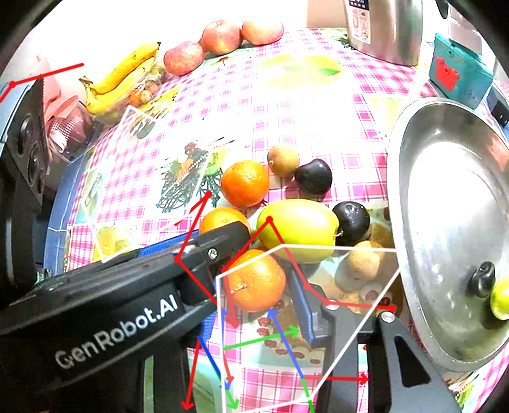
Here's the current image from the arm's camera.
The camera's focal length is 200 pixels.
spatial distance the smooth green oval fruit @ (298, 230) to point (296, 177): 48 millimeters
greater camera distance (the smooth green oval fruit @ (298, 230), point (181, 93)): point (181, 93)
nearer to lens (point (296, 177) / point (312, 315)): point (312, 315)
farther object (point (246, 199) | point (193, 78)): point (193, 78)
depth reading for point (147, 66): 260 millimeters
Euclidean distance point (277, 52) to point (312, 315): 335 millimeters
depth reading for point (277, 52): 221 millimeters
